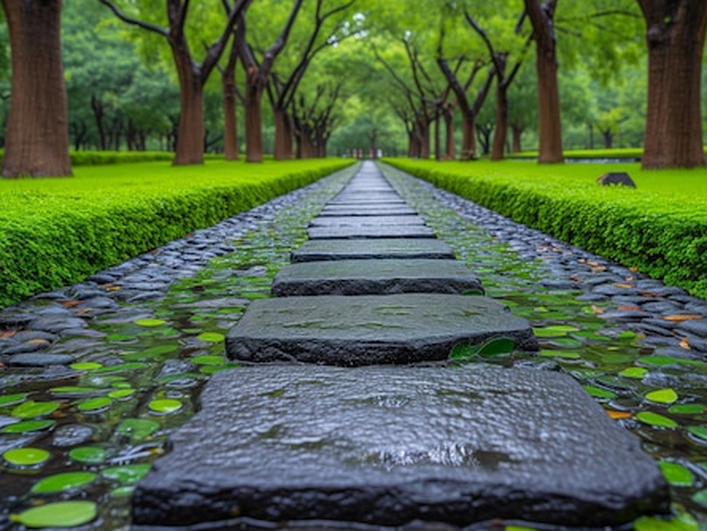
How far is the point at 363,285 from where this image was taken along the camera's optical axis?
138 inches

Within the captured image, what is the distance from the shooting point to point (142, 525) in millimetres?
1363

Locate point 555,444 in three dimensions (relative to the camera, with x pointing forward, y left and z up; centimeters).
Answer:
(154, -51, -45)

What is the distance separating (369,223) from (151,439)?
4.72 metres

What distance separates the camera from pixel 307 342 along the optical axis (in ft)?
8.05

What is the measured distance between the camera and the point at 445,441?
1.56 m

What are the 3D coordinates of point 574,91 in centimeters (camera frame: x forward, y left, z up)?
(3914, -1426, 1122)

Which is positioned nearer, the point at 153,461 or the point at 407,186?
the point at 153,461

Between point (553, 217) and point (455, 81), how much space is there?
20.7 metres

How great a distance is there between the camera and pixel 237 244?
623cm

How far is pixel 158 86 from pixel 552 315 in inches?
1371

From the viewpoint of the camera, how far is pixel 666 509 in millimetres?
1358

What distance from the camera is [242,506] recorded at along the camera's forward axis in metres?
1.37

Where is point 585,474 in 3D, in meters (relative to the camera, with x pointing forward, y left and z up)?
(1.39, -0.53, -0.48)

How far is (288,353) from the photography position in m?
2.47

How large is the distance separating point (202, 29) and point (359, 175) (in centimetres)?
787

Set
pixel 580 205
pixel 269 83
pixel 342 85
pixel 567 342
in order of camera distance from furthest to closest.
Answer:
pixel 342 85 → pixel 269 83 → pixel 580 205 → pixel 567 342

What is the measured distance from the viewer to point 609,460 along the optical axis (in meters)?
1.46

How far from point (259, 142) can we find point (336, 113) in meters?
35.2

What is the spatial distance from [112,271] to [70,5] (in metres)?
35.6

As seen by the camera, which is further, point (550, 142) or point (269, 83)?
point (269, 83)

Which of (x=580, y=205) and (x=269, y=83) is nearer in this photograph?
(x=580, y=205)

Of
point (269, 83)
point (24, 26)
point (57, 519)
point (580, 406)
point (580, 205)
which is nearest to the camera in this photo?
point (57, 519)
